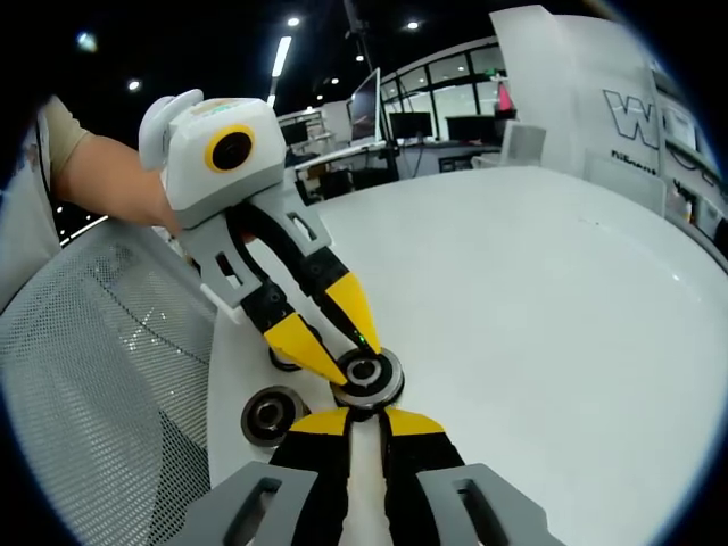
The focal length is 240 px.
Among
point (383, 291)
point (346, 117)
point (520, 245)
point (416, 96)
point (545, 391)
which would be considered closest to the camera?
point (545, 391)

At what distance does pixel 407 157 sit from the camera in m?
1.909

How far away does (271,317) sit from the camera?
11.6 centimetres

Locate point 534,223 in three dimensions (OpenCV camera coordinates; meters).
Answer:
(0.258, -0.101, 0.297)

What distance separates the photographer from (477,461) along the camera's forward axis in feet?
0.298

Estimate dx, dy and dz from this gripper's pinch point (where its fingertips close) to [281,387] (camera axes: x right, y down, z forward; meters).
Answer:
(-0.056, -0.002, 0.006)

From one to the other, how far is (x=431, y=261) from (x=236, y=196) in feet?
0.668

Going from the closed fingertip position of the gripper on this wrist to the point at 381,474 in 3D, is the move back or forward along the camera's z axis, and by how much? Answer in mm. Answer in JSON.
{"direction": "back", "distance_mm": 30}

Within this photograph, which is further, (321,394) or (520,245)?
(520,245)

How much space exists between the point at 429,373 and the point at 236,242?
141mm

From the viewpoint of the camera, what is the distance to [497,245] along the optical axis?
259 mm

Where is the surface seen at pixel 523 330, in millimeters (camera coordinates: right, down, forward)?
(119, 31, 152)

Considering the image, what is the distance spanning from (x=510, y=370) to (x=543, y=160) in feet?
6.371

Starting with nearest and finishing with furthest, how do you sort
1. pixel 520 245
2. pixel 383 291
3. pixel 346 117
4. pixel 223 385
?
pixel 223 385, pixel 383 291, pixel 520 245, pixel 346 117

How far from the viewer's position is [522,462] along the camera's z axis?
0.266 ft

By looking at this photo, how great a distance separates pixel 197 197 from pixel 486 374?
182mm

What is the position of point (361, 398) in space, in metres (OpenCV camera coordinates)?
(-0.003, 0.058, 0.118)

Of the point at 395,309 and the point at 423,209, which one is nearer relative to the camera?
the point at 395,309

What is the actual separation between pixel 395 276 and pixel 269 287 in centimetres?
14.2

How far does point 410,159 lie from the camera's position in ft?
6.251

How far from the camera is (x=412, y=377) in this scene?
143 mm

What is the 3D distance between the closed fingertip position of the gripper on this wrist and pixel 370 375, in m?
0.014

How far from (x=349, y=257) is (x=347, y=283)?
154 mm

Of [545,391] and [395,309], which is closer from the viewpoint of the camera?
[545,391]

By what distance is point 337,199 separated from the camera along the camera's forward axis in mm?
549

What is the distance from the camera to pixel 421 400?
12.9 cm

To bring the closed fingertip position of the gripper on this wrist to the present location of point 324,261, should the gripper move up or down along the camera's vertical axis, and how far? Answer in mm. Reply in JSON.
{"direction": "up", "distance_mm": 78}
